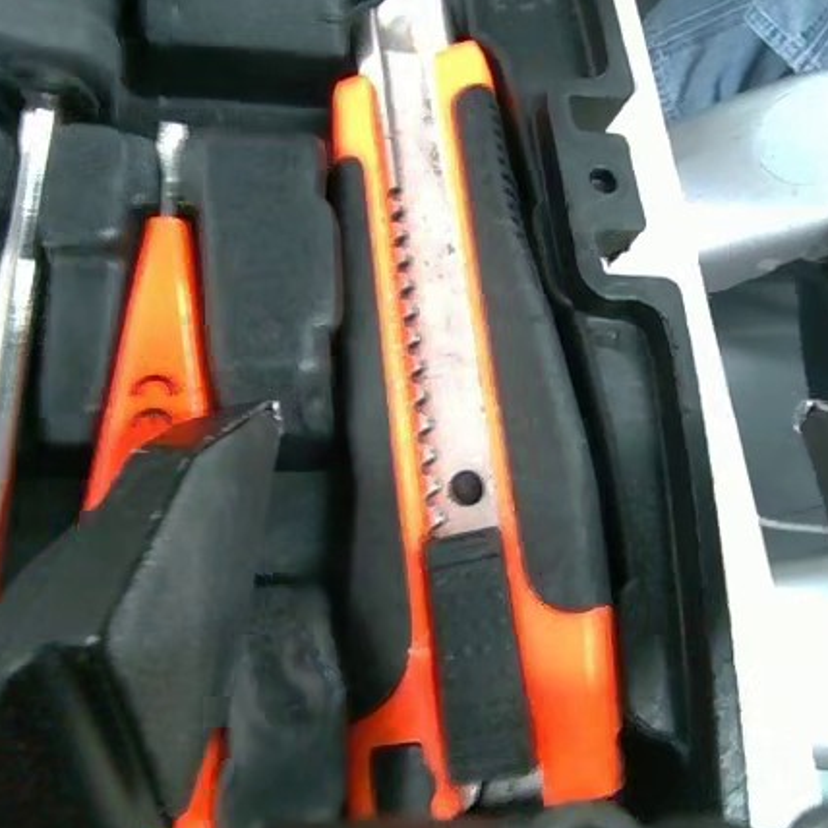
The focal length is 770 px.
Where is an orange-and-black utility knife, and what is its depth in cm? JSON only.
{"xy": [484, 695], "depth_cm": 9.7}
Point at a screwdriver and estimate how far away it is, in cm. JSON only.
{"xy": [41, 39], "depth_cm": 11.6}
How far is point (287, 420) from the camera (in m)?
0.110
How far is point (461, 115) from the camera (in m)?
0.126
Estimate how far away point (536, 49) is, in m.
0.144
